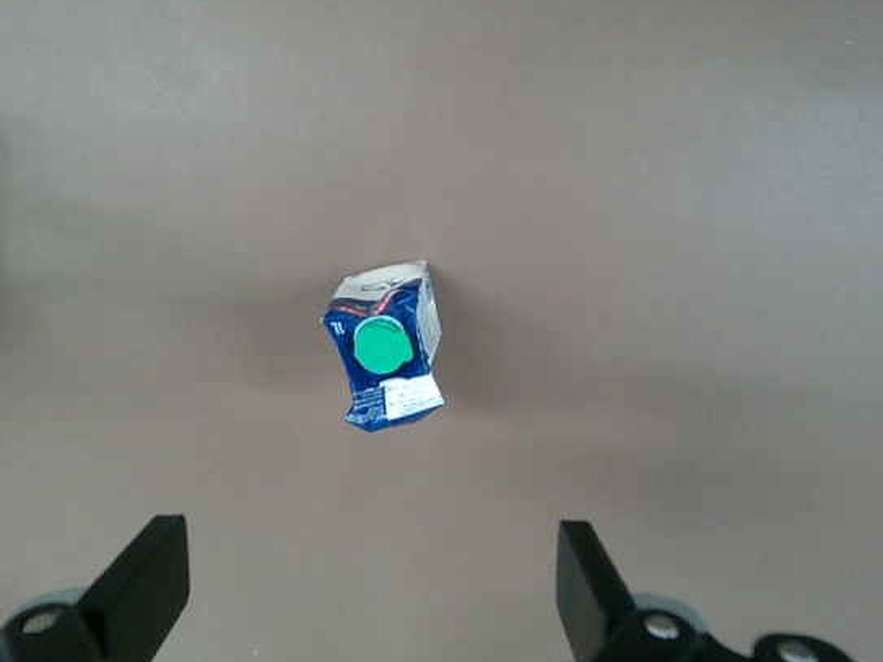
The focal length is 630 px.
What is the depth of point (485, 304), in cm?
56.1
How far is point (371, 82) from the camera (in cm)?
53.2
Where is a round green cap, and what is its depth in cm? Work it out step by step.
Location: (381, 340)
Opposite edges: (367, 318), (393, 369)
Apparent span = sqrt((393 - 367)**2 + (369 - 318)**2) = 57 px
True span ~ 3.3 cm
Depth = focal length * true span / apparent span = 630 * 3.3 / 57 = 36.5 cm
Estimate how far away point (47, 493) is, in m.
0.607
